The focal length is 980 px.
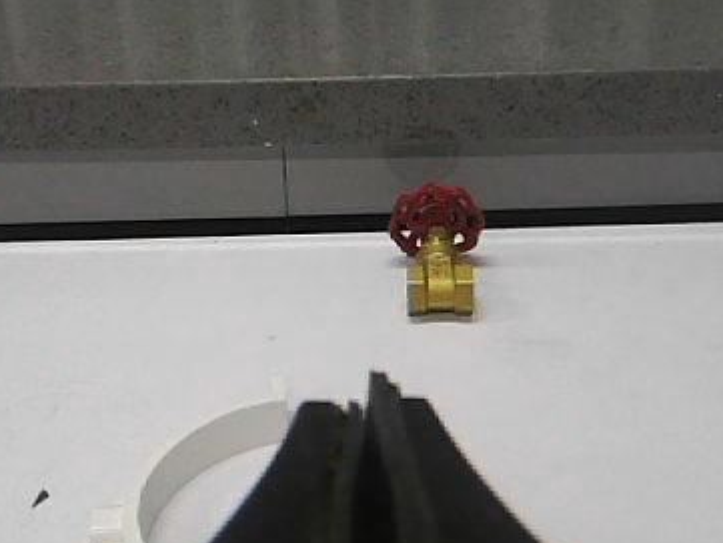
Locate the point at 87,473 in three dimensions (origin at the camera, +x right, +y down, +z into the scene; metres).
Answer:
(-0.111, 0.082, 0.403)

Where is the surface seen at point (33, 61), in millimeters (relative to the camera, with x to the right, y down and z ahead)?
(-195, -125, 580)

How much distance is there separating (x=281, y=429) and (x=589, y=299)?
183 mm

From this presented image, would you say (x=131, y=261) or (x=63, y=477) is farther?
(x=131, y=261)

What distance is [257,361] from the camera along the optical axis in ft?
1.545

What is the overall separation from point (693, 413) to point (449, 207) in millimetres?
168

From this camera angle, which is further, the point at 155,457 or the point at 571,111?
the point at 571,111

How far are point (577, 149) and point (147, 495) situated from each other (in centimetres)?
32.0

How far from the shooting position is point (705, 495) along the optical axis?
0.378 metres

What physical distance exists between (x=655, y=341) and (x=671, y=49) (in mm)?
186

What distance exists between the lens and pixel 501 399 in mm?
437

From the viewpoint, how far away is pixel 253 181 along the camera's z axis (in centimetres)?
57.7

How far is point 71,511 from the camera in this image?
1.259 ft

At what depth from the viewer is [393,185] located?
1.897ft

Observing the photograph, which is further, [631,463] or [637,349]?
[637,349]

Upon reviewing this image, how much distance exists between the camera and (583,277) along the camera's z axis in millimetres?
531

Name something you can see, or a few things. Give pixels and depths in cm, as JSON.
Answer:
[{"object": "red handwheel", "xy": [435, 205], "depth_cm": 52.5}]

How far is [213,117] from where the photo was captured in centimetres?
55.3
